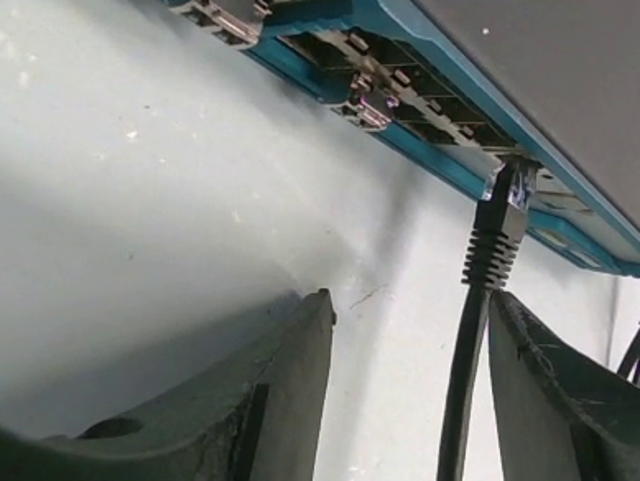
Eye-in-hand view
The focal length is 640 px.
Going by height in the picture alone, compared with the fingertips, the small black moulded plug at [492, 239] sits higher.
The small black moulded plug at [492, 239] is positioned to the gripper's right.
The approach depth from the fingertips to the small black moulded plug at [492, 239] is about 0.02 meters.
